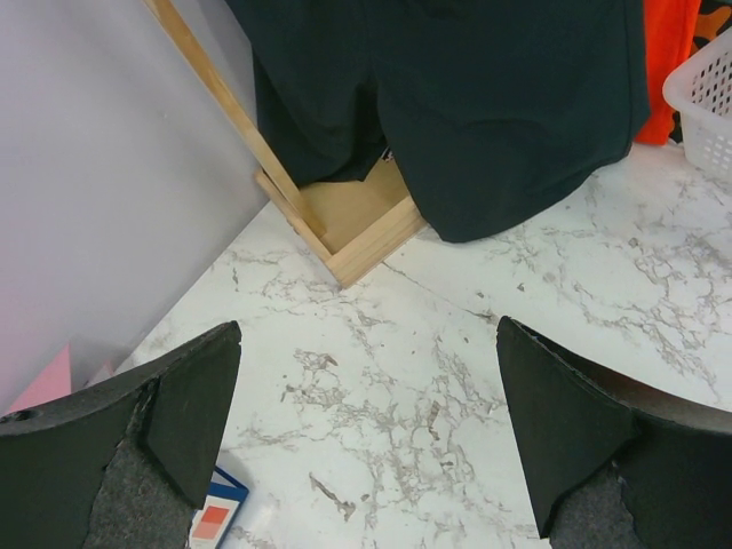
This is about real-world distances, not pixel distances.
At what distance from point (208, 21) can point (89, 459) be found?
0.588 metres

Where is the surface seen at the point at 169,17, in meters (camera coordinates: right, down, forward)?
(-0.167, -0.212, 0.364)

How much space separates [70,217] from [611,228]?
616 millimetres

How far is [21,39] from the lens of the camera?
41.7 cm

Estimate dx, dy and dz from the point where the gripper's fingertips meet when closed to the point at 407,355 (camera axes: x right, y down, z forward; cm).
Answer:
(4.1, 6.9, 35.1)

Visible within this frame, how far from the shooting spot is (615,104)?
0.446m

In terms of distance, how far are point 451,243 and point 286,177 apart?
21.3 cm

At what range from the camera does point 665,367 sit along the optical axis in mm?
413

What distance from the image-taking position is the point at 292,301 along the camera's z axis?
58.9 cm

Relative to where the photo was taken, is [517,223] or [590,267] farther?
[517,223]

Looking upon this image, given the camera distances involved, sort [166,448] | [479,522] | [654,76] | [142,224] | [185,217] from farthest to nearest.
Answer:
1. [185,217]
2. [142,224]
3. [654,76]
4. [479,522]
5. [166,448]

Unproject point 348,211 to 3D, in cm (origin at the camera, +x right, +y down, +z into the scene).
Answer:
(-3.4, -9.1, 62.9)

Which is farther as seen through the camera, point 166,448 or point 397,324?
point 397,324

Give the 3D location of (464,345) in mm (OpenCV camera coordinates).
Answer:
(100, 75, 484)

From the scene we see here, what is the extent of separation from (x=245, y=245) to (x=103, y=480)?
0.616 meters

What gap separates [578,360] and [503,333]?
39 mm

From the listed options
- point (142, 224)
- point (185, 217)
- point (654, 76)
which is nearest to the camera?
point (654, 76)

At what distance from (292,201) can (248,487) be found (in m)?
0.331

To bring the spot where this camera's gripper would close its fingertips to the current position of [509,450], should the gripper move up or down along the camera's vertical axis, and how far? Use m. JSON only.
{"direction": "down", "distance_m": 0.146}

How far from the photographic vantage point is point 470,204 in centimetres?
52.1

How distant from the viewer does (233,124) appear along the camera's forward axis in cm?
45.1

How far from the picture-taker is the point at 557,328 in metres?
0.461

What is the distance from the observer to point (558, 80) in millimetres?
443

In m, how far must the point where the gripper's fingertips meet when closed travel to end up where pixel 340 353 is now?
0.388

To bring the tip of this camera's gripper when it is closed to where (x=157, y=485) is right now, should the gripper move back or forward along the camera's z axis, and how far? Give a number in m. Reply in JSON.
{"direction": "back", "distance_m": 0.057}

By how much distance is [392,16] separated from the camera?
1.442 ft

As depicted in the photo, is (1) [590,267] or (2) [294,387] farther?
(2) [294,387]
